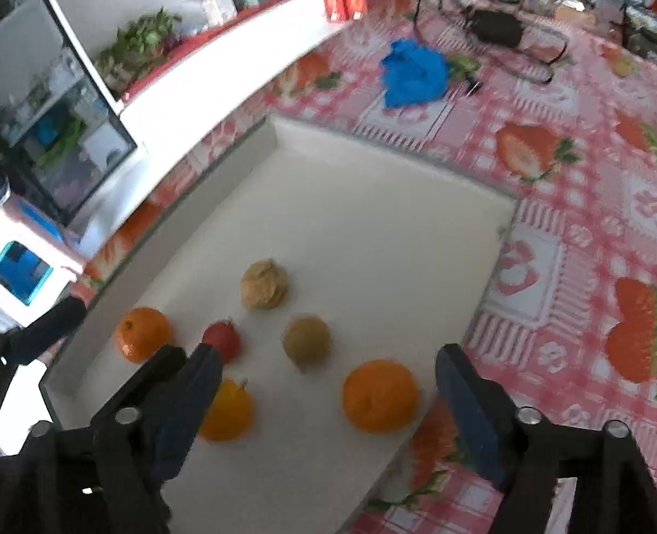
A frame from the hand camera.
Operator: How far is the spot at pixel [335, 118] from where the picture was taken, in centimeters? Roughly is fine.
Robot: 30 cm.
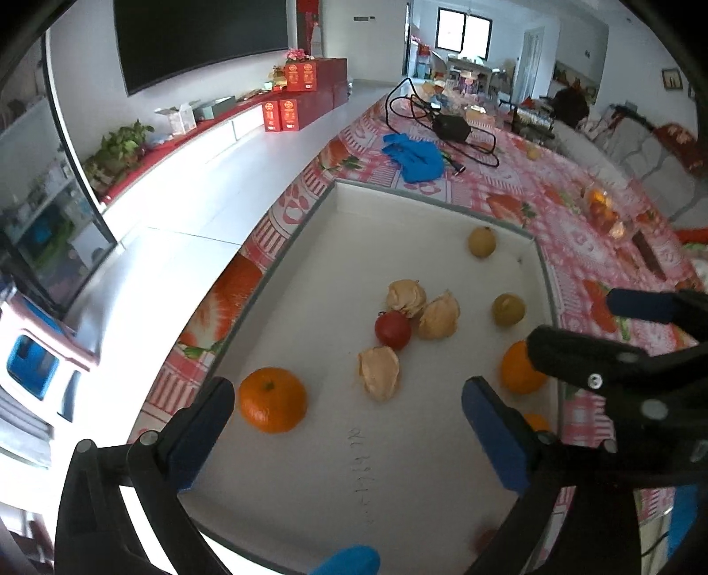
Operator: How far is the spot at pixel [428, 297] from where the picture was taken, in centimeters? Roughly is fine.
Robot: 21 cm.
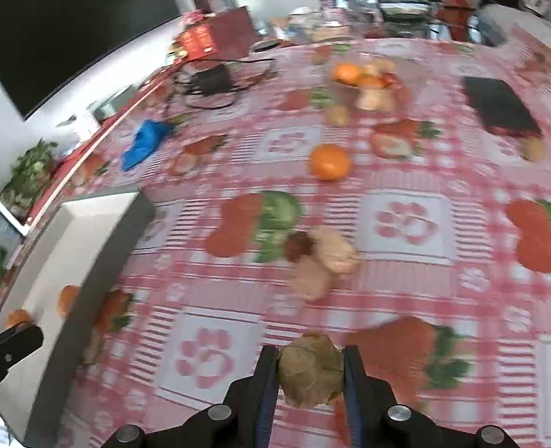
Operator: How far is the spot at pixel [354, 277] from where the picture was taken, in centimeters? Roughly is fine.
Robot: 20 cm.
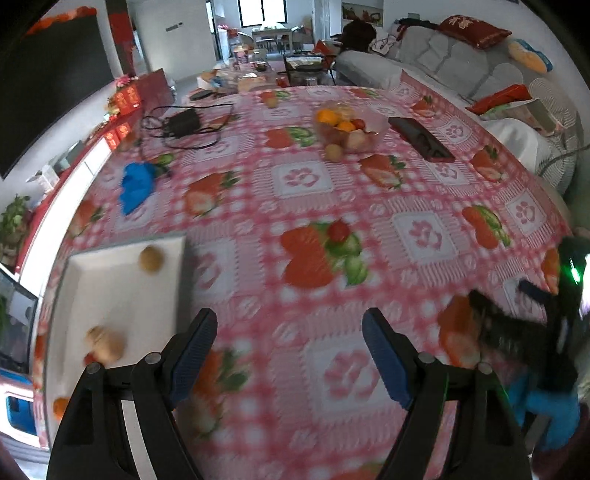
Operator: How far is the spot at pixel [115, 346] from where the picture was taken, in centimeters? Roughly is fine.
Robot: 15 cm.
